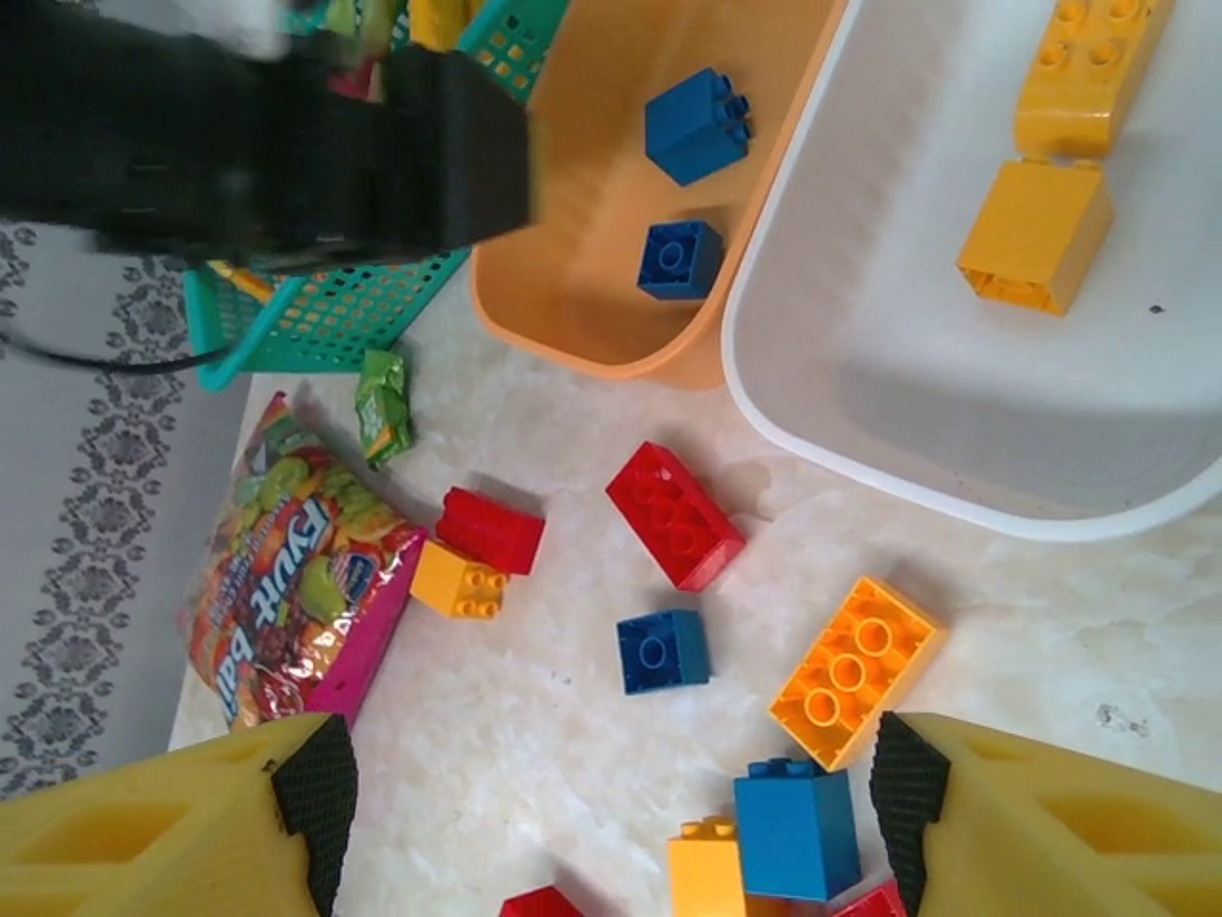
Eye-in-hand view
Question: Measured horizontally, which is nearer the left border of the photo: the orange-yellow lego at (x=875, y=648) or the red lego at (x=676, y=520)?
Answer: the red lego

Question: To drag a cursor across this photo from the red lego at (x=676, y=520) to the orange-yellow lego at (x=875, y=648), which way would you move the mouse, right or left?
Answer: right

